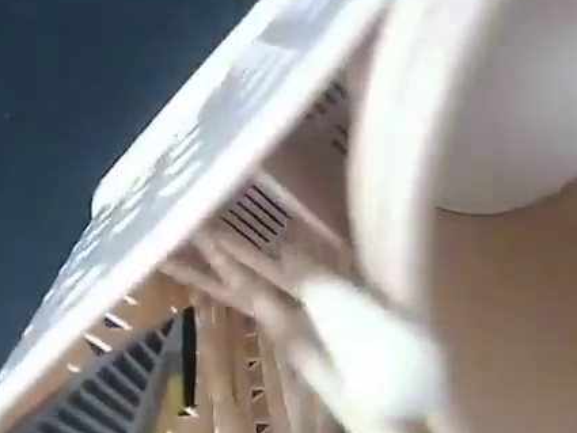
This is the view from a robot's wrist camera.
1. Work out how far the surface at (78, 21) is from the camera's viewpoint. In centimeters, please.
Around 31.0 centimeters.
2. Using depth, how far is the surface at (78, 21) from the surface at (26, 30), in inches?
1.4 inches
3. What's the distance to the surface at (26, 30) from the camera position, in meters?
That's 0.324 meters.
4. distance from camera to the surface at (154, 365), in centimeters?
11.0 centimeters or so.
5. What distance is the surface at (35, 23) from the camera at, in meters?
It's about 0.322 meters away.
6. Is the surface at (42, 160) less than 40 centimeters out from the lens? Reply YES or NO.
YES
